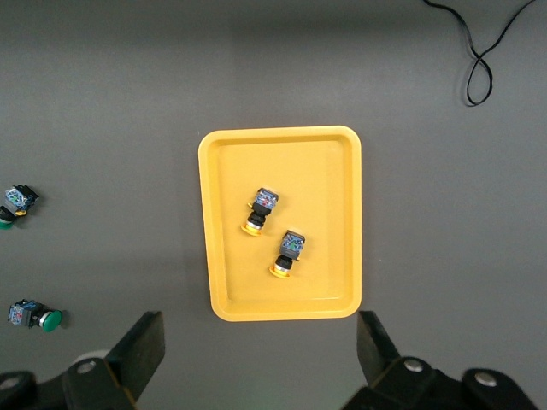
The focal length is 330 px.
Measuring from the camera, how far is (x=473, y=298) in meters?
0.604

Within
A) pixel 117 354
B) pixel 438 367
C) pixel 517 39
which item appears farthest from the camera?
pixel 438 367

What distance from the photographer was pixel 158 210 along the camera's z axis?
0.588m

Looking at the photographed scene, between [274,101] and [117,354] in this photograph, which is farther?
[274,101]

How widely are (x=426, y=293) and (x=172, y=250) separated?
47.1 cm

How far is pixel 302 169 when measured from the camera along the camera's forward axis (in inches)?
22.34

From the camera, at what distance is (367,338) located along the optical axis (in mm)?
130

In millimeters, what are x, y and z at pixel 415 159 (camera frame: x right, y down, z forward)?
(239, -80, 563)

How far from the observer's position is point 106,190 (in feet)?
1.918

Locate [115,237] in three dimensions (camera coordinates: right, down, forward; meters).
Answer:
(-0.291, 0.056, 0.599)

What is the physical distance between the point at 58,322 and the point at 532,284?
0.880 metres

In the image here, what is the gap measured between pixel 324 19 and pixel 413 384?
1.841 feet

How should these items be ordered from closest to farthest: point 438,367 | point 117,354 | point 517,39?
point 117,354, point 517,39, point 438,367

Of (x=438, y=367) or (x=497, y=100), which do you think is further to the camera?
(x=438, y=367)

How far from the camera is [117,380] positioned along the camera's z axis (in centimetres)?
10.5

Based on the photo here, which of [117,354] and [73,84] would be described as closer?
[117,354]

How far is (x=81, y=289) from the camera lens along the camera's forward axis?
0.618 m

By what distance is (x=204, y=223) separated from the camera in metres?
0.558

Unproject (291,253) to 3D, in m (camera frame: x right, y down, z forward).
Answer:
(0.027, 0.080, 0.561)

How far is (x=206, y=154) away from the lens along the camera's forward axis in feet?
1.763

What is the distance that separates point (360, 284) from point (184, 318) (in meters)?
0.332

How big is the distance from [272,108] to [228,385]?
0.533 metres

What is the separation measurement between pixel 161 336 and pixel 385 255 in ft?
1.674
